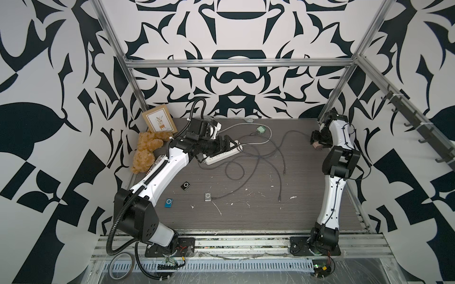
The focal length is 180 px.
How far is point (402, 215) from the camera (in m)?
0.687
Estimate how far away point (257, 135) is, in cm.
113.7
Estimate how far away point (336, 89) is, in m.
1.066
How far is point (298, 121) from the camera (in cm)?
125.1
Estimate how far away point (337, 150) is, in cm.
67.8
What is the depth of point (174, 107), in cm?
119.1
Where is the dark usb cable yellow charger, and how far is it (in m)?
(260, 157), 1.030 m
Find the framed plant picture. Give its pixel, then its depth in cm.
(158, 119), 107.0 cm
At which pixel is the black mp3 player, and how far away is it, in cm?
(185, 185), 92.1 cm
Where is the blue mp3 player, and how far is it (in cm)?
(168, 202), 86.5 cm
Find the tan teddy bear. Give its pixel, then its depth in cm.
(148, 142), 99.0 cm
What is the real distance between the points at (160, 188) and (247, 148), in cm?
67.6
